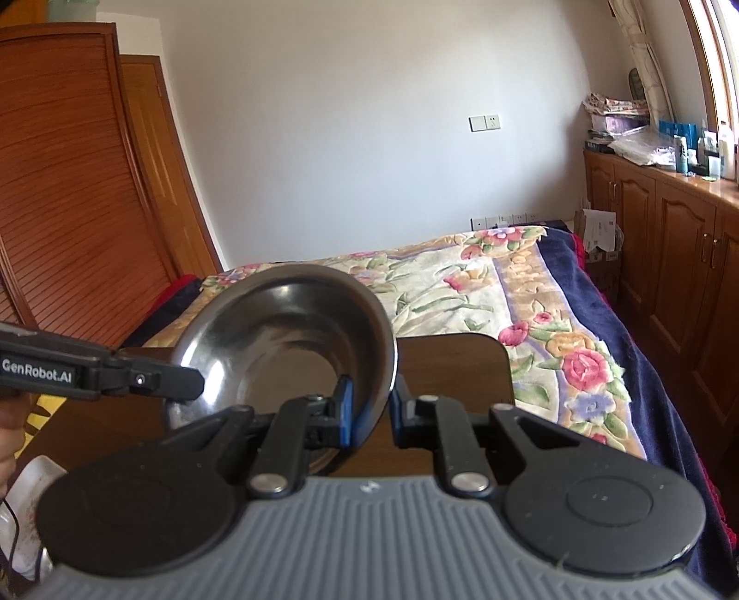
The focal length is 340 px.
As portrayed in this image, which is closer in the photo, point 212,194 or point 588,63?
point 588,63

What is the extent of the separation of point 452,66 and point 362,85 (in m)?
0.523

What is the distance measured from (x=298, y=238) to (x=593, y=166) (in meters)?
1.901

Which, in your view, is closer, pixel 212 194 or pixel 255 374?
pixel 255 374

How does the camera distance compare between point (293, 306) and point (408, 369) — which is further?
point (408, 369)

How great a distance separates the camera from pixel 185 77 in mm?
1732

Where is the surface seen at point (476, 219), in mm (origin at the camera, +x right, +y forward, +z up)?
(628, 1949, 505)

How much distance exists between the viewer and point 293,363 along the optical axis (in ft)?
0.627

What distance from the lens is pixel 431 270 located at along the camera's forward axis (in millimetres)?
1125

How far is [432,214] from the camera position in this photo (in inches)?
78.32

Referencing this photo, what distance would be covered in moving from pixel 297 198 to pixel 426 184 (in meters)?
0.811

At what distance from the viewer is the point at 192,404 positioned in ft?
0.540

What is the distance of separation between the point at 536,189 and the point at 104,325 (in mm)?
2223

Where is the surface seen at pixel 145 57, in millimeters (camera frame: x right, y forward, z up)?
(-1545, 1480, 1673)

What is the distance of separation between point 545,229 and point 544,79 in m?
1.095

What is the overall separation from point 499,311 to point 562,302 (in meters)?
0.175

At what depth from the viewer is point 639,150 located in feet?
3.389

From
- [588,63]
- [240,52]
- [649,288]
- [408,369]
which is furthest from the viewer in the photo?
[240,52]

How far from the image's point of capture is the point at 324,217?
6.941 feet

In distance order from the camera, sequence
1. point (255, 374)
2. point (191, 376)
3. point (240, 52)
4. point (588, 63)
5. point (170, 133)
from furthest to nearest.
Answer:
point (170, 133), point (240, 52), point (588, 63), point (255, 374), point (191, 376)

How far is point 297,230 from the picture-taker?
7.191 feet

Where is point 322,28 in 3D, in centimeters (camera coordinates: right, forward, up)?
(-28.8, 150.9, 160.2)

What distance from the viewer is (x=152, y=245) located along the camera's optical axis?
1.199 meters
